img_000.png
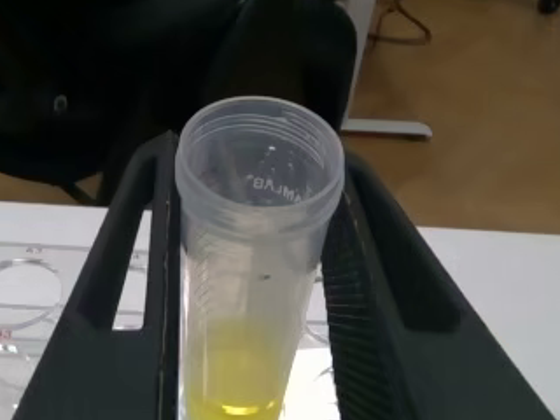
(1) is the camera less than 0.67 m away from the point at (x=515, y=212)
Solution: No.
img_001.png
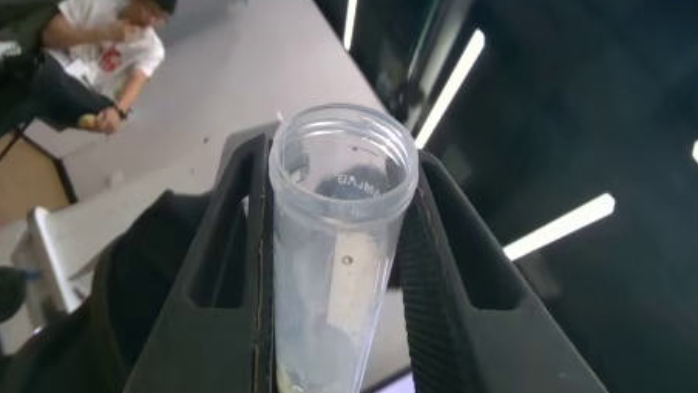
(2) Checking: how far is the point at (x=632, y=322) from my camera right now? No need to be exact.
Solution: Depth: 4.9 m.
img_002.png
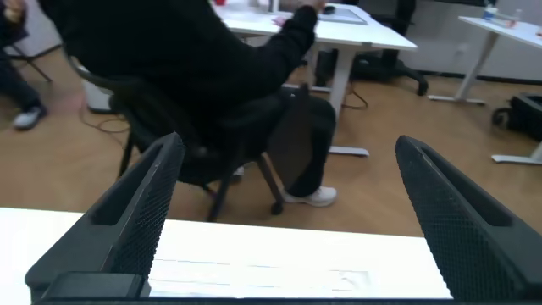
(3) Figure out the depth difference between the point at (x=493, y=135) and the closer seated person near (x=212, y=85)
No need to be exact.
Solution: The point at (x=493, y=135) is farther by 1.5 m.
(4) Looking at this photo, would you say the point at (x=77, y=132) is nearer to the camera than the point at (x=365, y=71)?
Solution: Yes.
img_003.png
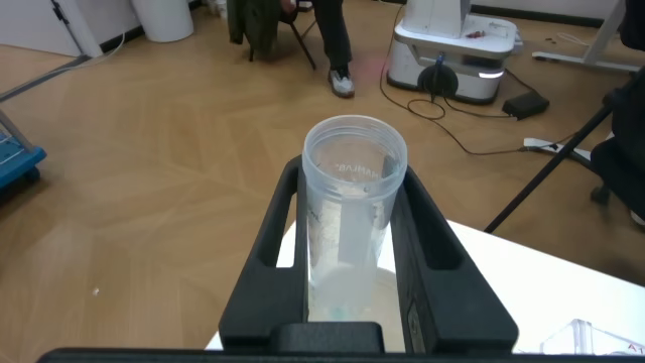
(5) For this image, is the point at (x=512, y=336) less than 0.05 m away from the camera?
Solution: No.
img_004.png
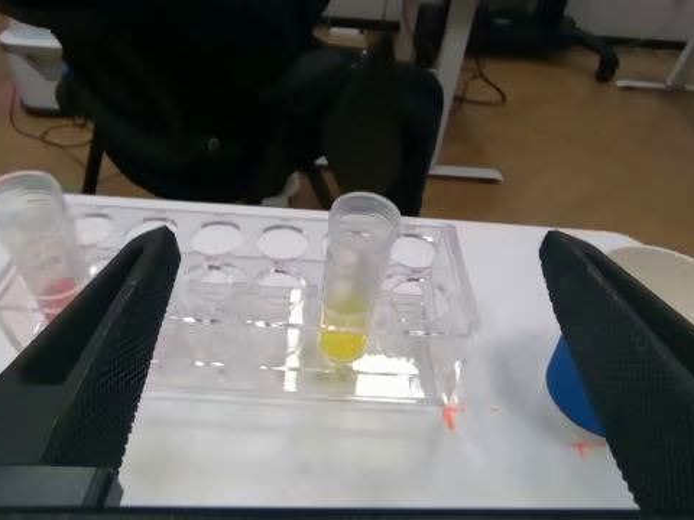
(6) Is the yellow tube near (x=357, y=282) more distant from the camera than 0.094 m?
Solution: Yes.
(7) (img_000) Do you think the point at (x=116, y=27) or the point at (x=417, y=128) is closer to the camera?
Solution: The point at (x=116, y=27).
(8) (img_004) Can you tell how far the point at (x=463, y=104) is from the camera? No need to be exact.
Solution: Looks like 2.2 m.
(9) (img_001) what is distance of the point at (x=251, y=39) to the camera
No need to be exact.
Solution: Approximately 3.6 m.
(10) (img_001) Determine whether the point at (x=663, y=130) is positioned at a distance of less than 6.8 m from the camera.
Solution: Yes.
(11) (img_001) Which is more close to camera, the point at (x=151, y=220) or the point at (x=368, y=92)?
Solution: The point at (x=151, y=220), I think.
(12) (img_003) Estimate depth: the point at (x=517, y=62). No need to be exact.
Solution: About 2.0 m.
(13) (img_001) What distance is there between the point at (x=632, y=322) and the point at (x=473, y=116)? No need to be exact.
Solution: I'd say 2.5 m.
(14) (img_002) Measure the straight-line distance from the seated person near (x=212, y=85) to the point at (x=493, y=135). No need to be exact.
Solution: approx 2.4 m
